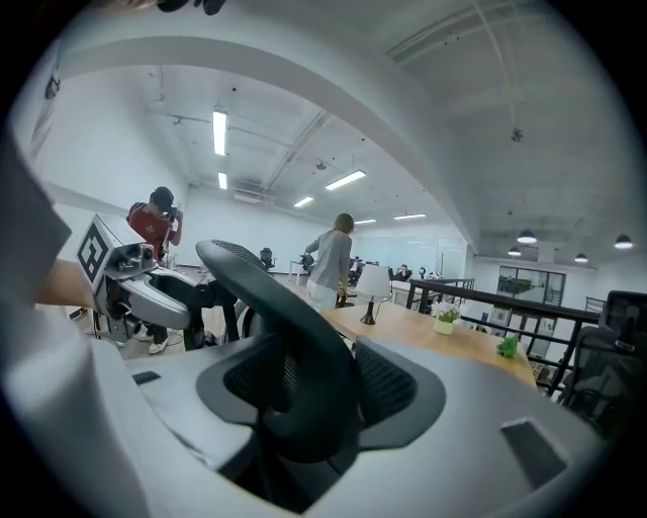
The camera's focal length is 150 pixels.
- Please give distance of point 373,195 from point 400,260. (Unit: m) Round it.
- 2.43 m
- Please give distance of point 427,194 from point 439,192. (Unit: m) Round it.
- 3.34 m
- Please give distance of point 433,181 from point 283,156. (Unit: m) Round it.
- 3.15 m
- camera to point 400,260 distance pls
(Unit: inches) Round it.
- 193 in
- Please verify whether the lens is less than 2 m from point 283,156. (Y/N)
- N
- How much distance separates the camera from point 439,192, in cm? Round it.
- 158 cm
